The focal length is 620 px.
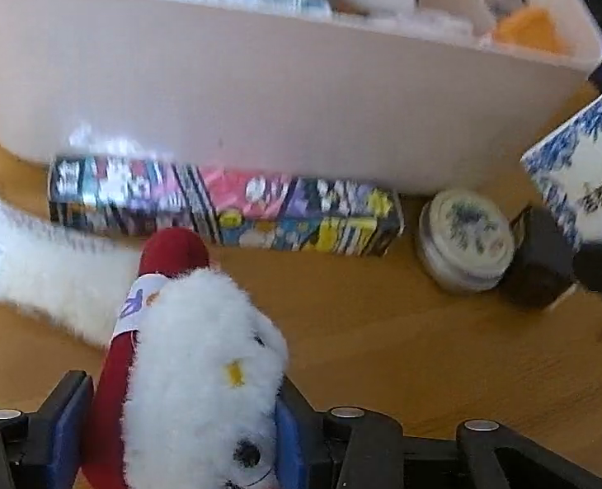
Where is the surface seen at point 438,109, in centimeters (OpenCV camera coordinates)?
(6.1, -5.8, 26.0)

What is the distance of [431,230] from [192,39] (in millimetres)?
161

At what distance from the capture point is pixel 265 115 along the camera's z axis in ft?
0.81

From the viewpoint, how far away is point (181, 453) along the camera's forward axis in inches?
4.55

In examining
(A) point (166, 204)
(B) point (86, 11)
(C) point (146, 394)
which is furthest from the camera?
(A) point (166, 204)

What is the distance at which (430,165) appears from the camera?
0.30 m

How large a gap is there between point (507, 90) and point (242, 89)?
119mm

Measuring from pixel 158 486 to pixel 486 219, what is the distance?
25.6cm

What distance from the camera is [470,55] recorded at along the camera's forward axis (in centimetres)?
23.2

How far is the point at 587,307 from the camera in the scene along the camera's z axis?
360 millimetres

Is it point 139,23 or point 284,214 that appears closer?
point 139,23

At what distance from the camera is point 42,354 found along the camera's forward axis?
0.23m

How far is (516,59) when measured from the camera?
0.786ft

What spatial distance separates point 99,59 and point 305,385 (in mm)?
161

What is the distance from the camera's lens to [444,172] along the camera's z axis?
1.021 feet

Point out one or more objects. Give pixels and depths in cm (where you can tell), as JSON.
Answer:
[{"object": "clear snack packet", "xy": [15, 260]}, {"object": "round tin", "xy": [464, 239], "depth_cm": 31.4}, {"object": "bin", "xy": [262, 95], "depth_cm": 23.5}, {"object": "long cartoon box", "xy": [229, 202], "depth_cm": 27.2}, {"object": "small black box", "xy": [538, 268], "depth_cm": 31.4}]

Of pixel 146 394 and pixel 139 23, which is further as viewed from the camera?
pixel 139 23

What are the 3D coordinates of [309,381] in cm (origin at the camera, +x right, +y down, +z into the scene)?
(0.5, 6.0, 27.0)
